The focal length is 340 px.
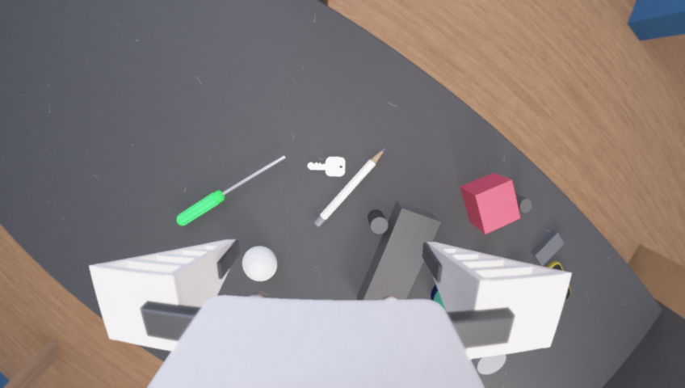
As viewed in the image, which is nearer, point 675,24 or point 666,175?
point 675,24

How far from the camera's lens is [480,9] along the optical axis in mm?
995

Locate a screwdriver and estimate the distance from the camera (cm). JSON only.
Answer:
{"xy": [215, 199], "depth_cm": 36.2}

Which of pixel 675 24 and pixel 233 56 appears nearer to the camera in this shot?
pixel 233 56

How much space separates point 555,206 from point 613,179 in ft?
3.829

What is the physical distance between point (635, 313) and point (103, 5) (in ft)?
3.235

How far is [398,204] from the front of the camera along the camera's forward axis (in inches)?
14.48

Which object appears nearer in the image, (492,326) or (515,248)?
(492,326)

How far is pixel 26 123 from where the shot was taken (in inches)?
13.41

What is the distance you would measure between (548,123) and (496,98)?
24.2 centimetres

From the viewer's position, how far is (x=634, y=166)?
1.139 metres

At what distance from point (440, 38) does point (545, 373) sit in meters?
0.997

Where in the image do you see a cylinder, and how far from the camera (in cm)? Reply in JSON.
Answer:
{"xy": [523, 203], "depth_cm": 36.0}

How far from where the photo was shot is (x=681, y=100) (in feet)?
3.521

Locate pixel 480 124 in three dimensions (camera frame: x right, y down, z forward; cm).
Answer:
(15.9, -8.1, 36.6)

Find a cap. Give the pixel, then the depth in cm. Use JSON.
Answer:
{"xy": [377, 221], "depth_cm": 35.4}

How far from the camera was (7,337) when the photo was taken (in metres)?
1.254

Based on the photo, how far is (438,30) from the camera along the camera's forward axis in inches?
39.82

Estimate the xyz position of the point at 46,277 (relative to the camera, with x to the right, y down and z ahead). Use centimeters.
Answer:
(-141.8, 40.0, 116.5)

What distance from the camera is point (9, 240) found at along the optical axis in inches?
44.06

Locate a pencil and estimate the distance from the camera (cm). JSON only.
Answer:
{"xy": [347, 189], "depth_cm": 37.0}

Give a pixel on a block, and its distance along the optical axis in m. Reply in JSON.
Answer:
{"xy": [399, 254], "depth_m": 0.363}

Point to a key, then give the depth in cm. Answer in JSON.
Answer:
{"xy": [330, 166], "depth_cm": 36.8}
